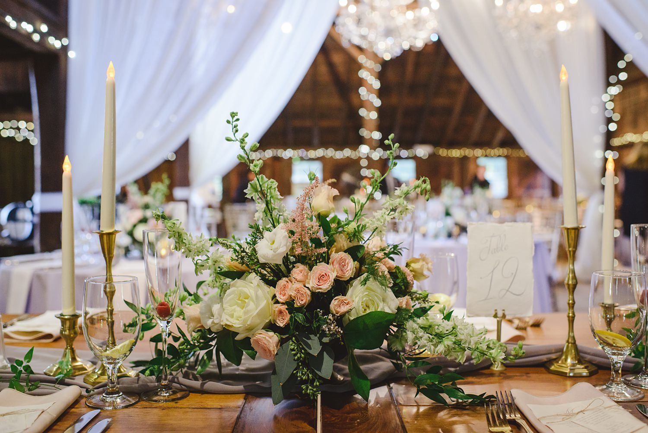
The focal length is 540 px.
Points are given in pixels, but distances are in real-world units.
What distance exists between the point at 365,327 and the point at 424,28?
4833 mm

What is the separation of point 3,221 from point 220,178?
640 centimetres

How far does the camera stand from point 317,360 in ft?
2.87

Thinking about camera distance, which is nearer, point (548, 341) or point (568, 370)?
point (568, 370)

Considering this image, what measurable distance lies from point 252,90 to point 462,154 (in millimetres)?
11220

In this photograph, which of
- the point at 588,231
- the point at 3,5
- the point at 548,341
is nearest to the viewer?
the point at 548,341

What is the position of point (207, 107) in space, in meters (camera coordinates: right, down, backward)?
(-0.64, -0.60, -2.94)

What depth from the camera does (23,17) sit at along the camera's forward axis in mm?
3422

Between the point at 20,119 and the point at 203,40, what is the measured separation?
7134 millimetres

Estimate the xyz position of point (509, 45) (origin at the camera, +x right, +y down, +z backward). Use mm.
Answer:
(1128, -1037, -3266)

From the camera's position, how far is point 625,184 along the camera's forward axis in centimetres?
653

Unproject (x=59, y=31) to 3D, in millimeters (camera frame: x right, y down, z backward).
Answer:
(-1861, -1302, -3785)

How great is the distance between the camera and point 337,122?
44.3 ft

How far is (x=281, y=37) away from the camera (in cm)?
330

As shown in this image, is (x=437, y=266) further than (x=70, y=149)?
No

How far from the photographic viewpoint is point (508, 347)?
45.0 inches

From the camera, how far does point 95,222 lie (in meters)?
3.05

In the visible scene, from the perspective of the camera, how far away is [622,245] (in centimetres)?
759

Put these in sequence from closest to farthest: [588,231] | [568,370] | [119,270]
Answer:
[568,370]
[119,270]
[588,231]

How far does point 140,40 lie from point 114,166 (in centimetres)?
186

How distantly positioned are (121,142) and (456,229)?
242 cm

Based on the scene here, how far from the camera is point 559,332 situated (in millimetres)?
1363

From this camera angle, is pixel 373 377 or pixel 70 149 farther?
pixel 70 149
